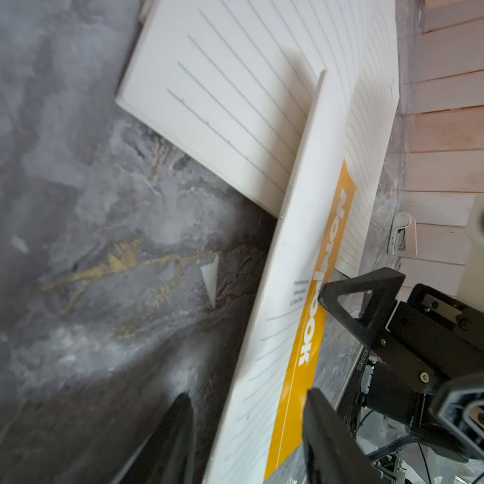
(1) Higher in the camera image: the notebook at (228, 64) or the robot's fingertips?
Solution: the notebook at (228, 64)
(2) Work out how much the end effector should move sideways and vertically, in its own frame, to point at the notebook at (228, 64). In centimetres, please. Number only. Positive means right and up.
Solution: -1, 10
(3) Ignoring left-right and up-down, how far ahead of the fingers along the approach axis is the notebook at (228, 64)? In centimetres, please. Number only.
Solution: 4
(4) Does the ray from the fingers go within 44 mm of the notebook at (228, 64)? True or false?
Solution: false
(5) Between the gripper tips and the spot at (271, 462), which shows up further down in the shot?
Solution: the spot at (271, 462)
